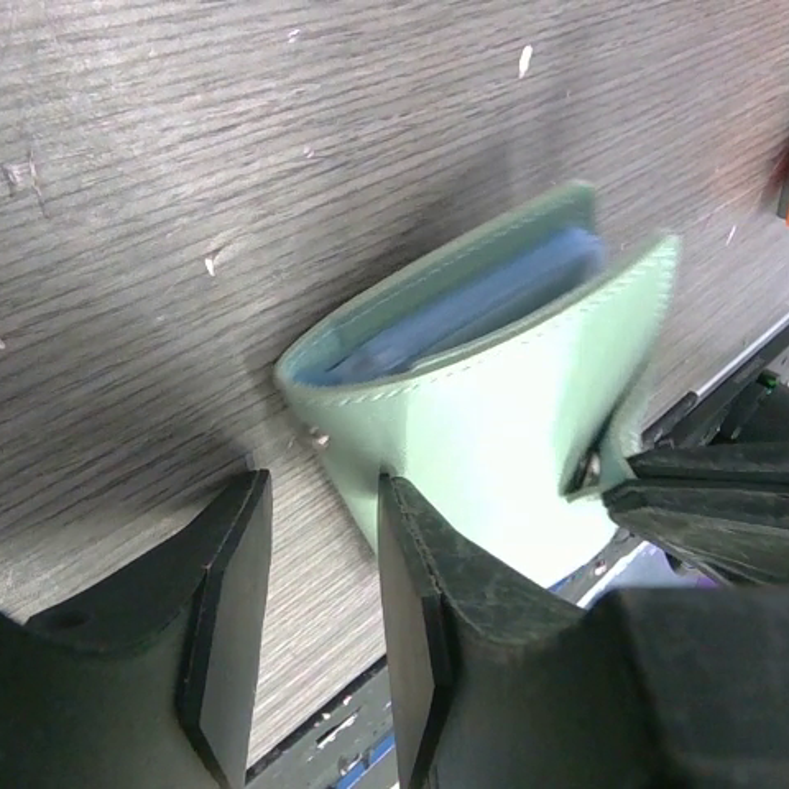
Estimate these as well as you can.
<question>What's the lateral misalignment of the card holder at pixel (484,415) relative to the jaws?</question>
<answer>Right 3.2 centimeters</answer>
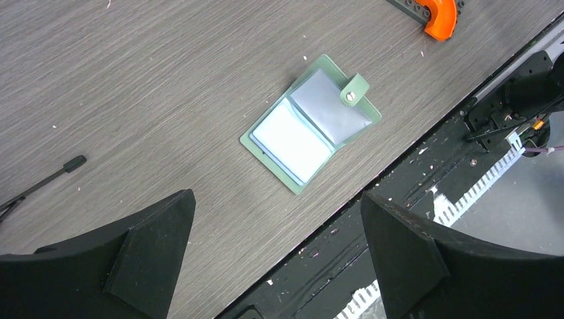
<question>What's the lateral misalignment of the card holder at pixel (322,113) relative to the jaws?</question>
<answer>Right 5.4 centimeters</answer>
